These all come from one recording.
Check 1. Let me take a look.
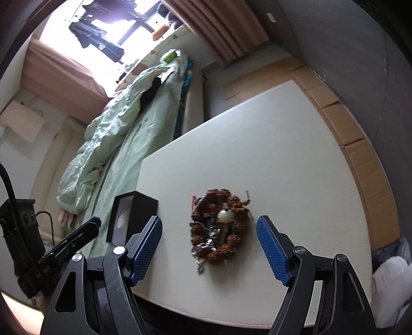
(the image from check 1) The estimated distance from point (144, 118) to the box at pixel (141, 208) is 21 in.
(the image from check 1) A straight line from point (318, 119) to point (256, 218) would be 6 in long.
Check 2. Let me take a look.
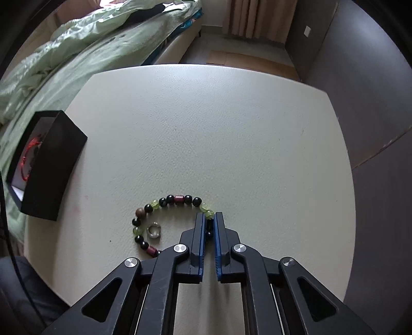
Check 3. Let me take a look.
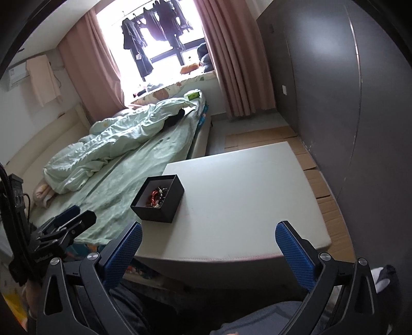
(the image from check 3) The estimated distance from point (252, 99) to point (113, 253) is 73 in.
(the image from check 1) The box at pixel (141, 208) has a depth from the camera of 11 in.
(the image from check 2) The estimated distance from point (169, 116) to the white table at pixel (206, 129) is 2 in.
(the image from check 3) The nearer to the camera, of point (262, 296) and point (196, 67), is point (262, 296).
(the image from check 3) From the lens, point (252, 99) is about 62 in away.
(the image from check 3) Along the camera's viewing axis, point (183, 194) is 17 in out.
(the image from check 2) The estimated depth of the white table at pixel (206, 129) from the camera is 6 in.
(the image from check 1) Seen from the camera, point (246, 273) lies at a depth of 6 in.
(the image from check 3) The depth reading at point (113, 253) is 3 in.
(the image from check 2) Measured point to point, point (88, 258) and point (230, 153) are 7 in apart.
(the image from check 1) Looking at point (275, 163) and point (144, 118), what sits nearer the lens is point (275, 163).
